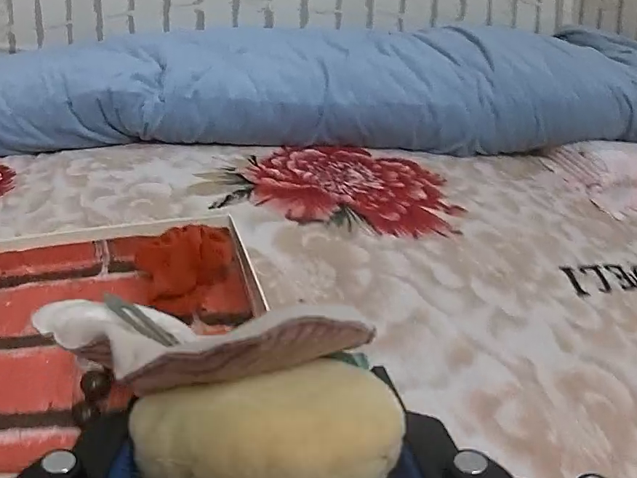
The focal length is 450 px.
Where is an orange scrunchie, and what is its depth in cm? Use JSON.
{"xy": [186, 258], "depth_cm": 31.0}
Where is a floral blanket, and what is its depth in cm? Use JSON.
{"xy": [634, 301], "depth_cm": 34.1}
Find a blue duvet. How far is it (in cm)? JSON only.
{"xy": [452, 91], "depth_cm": 61.4}
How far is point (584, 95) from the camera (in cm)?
56.6
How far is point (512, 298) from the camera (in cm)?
35.0
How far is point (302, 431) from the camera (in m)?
0.08
